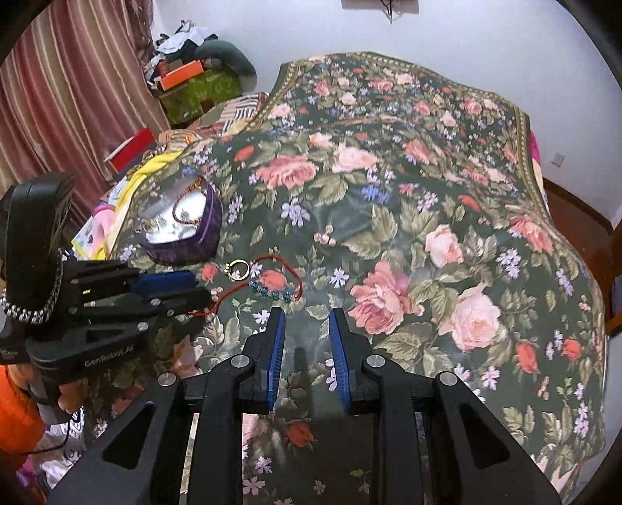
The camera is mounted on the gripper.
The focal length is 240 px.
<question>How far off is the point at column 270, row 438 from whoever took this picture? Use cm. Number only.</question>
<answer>12.6</answer>
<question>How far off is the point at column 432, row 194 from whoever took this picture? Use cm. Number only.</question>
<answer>18.6</answer>
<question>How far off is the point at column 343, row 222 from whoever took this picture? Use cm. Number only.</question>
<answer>19.5</answer>
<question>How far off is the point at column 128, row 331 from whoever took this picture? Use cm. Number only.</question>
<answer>10.2</answer>
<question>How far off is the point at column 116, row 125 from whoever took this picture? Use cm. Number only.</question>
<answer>112.7</answer>
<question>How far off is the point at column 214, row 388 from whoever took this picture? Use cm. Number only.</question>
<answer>6.2</answer>
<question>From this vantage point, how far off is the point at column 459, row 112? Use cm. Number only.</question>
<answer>42.7</answer>
